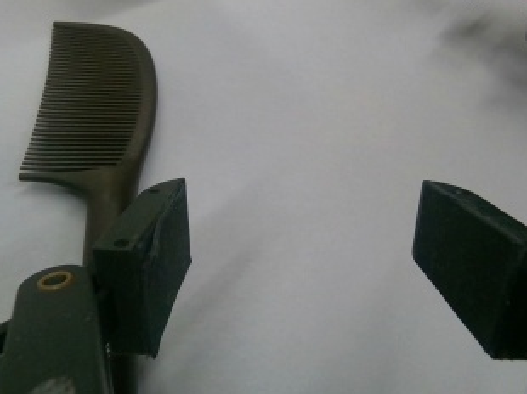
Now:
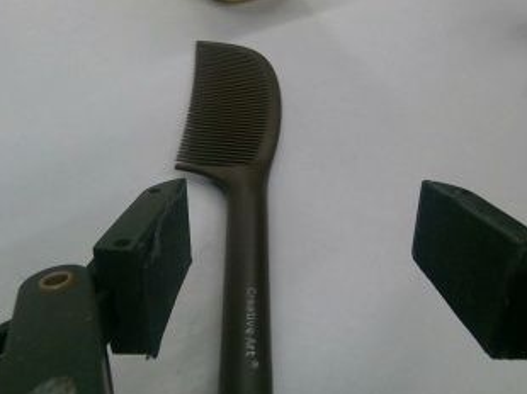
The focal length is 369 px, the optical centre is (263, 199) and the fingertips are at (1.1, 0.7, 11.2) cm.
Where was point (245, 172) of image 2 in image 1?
[110, 175]
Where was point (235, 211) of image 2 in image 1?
[94, 222]
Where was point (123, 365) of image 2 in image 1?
out of view
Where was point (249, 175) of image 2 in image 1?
[113, 179]
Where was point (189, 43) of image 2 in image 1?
[44, 25]
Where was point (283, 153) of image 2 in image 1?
[159, 148]
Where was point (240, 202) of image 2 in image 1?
[101, 212]
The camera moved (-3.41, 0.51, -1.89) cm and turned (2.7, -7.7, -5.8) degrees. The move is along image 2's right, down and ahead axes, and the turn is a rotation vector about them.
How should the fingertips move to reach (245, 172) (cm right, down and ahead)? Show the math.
In image 1: (110, 175)
Lens distortion: small
Corrected for the turn = (110, 175) rotated by (-2.7, 7.7, 5.8) degrees = (168, 181)
Parallax in x = 168 - 245 = -77 px
Pixels from centre = 168 - 263 = -95 px
Depth = (focal length * move right - pixels from centre * move ahead) / parallax = (369 * (-3.41) - (-95) * (-1.89)) / (-77) = (-1258.29 - 179.55) / (-77) = -1437.84 / (-77) = 18.7 cm
Right of the camera = (x - centre x) * depth / focal length = (245 - 263) * 18.7 / 369 = -0.9 cm
Down from the camera = (y - centre y) * depth / focal length = (172 - 199) * 18.7 / 369 = -1.4 cm
From the fingertips = (right, down, depth) - fingertips = (-0.9, -1.4, 18.7) - (1.1, 0.7, 11.2) = (-2.0, -2.1, 7.5) cm
Between the fingers? no
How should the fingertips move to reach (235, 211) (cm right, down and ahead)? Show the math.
In image 1: (94, 222)
Lens distortion: small
Corrected for the turn = (94, 222) rotated by (-2.7, 7.7, 5.8) degrees = (148, 224)
Parallax in x = 148 - 235 = -87 px
Pixels from centre = 148 - 263 = -115 px
Depth = (focal length * move right - pixels from centre * move ahead) / parallax = (369 * (-3.41) - (-115) * (-1.89)) / (-87) = (-1258.29 - 217.35) / (-87) = -1475.64 / (-87) = 17.0 cm
Right of the camera = (x - centre x) * depth / focal length = (235 - 263) * 17.0 / 369 = -1.3 cm
Down from the camera = (y - centre y) * depth / focal length = (211 - 199) * 17.0 / 369 = 0.6 cm
From the fingertips = (right, down, depth) - fingertips = (-1.3, 0.6, 17.0) - (1.1, 0.7, 11.2) = (-2.4, -0.1, 5.8) cm
Between the fingers? no
